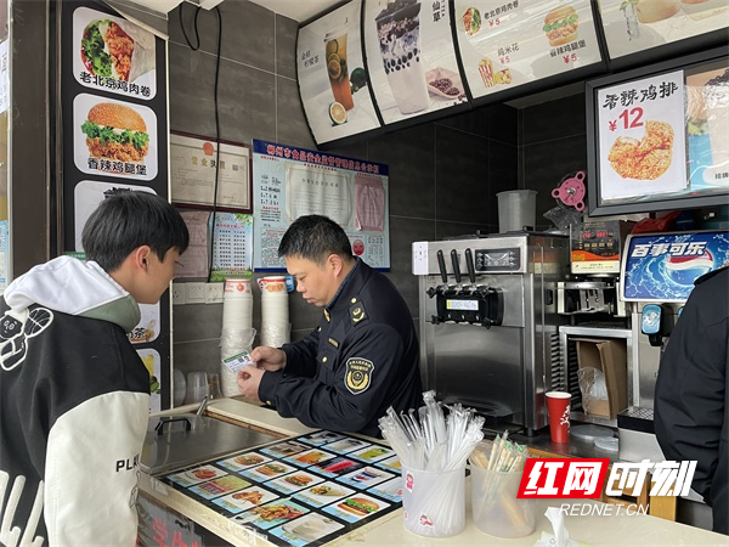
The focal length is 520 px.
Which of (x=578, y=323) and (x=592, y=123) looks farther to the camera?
(x=578, y=323)

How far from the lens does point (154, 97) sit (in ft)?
8.18

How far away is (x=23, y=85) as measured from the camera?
212 cm

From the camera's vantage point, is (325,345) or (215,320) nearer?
(325,345)

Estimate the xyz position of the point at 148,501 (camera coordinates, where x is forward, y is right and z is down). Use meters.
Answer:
(1.51, -0.63, 0.66)

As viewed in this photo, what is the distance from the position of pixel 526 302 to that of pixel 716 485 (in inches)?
47.1

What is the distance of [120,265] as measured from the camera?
1270mm

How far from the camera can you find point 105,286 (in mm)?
1136

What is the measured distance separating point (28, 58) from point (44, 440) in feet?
5.95

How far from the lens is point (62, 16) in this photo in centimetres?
222

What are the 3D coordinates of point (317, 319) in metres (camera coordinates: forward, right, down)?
(3.36, -0.30, 0.29)

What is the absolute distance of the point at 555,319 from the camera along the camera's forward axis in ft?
8.52

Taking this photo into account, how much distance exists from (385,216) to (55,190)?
213 cm

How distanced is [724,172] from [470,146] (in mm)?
2767

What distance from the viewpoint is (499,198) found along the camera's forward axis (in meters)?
3.27

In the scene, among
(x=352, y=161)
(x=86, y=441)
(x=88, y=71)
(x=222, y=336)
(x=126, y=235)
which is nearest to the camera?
(x=86, y=441)

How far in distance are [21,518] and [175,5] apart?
90.0 inches

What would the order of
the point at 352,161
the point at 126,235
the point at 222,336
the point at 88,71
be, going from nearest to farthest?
the point at 126,235
the point at 88,71
the point at 222,336
the point at 352,161

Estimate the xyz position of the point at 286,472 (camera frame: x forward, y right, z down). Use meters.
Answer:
(1.41, -0.21, 0.54)

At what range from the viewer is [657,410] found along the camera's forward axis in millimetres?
1534

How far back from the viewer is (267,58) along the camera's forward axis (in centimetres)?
316

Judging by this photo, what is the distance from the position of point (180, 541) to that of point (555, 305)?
6.38ft

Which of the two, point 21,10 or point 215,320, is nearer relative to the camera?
point 21,10
